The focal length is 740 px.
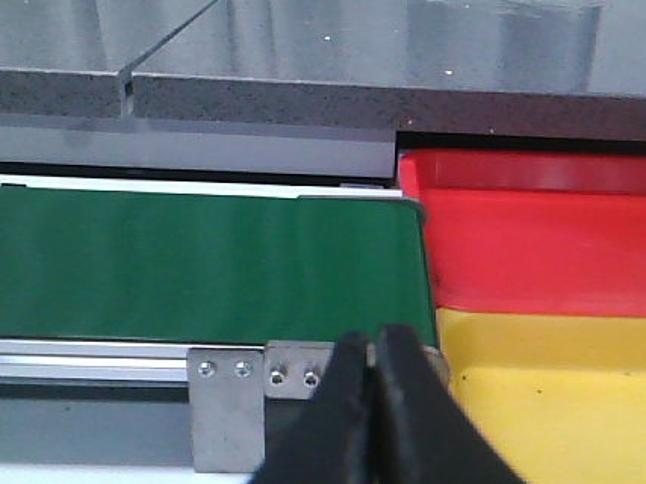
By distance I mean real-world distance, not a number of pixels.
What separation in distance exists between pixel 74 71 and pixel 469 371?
15.54 inches

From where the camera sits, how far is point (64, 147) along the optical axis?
65.4 cm

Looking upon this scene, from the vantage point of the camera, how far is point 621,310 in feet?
1.373

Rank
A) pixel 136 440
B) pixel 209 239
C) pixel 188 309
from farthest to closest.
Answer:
pixel 209 239, pixel 136 440, pixel 188 309

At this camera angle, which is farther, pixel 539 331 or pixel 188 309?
pixel 539 331

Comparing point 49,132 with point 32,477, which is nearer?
point 32,477

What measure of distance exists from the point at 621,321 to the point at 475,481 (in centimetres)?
37.3

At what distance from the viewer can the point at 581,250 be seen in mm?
546

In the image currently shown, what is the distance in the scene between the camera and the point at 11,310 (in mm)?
351

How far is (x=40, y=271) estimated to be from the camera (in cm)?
38.2

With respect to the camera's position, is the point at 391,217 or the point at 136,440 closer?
the point at 136,440

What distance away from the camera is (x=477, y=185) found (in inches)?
25.09

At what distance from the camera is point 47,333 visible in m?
0.337

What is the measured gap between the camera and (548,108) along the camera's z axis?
0.591m

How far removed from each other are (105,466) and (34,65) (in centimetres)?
37.6

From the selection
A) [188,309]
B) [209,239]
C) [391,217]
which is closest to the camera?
[188,309]

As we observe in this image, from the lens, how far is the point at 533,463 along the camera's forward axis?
0.359 meters

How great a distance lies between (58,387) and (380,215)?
0.642 feet

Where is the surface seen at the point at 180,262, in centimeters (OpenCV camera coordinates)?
(-7.3, 1.0, 39.1)

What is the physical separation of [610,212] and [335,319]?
34.9 cm

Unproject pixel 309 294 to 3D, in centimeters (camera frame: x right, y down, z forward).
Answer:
(-0.6, 2.5, 36.6)

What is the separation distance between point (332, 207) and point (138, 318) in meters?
0.146

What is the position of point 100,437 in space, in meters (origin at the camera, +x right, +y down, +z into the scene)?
(-0.107, 0.094, 0.380)
